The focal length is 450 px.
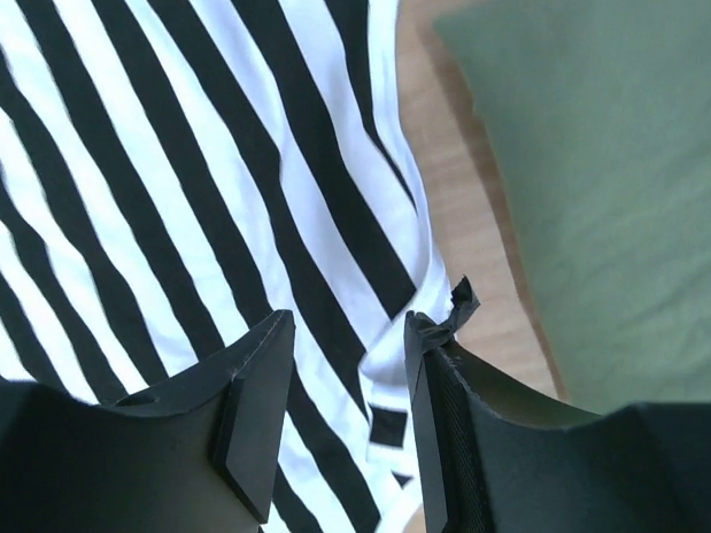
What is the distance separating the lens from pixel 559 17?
16.8cm

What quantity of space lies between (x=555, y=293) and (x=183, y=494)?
0.17 metres

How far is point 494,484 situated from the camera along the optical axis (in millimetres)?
58

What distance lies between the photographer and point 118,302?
259 millimetres

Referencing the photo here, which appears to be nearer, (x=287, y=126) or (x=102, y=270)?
(x=287, y=126)

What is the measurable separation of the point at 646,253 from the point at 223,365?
166mm

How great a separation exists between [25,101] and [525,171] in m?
0.26

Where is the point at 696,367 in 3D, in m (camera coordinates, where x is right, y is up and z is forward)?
(0.139, -0.041, 0.181)

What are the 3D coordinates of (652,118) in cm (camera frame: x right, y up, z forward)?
(11.1, 5.5, 16.7)

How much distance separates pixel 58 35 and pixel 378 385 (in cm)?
25.4

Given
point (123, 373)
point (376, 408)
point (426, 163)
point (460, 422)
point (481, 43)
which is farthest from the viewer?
point (123, 373)

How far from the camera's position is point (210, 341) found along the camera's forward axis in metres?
0.26

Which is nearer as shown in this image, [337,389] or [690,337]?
[690,337]

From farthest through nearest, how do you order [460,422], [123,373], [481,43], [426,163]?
[123,373]
[426,163]
[481,43]
[460,422]

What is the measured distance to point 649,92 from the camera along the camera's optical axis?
6.51 inches

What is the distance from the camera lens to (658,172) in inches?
6.67

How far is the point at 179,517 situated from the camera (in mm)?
63

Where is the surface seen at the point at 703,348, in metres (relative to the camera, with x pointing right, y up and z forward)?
(0.140, -0.033, 0.179)

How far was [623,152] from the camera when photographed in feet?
0.56

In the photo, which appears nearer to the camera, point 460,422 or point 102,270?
point 460,422

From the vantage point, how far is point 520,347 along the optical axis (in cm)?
22.9

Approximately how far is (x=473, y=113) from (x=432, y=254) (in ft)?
0.23

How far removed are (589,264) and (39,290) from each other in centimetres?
29.6
